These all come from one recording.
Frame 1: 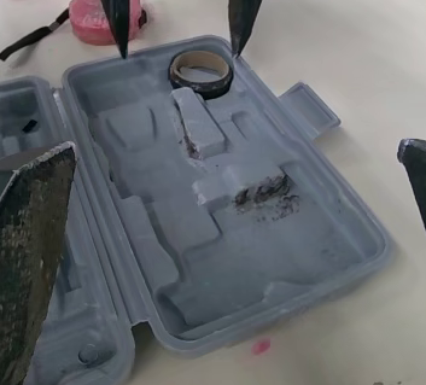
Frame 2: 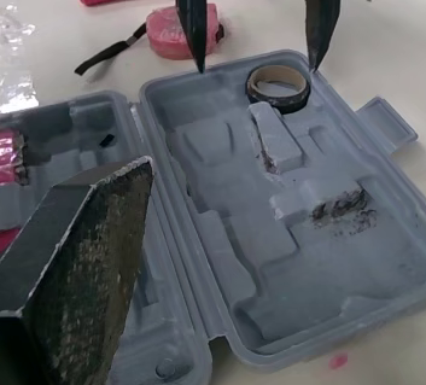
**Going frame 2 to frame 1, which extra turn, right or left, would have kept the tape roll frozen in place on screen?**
left

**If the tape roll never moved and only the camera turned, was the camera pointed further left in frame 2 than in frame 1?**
yes

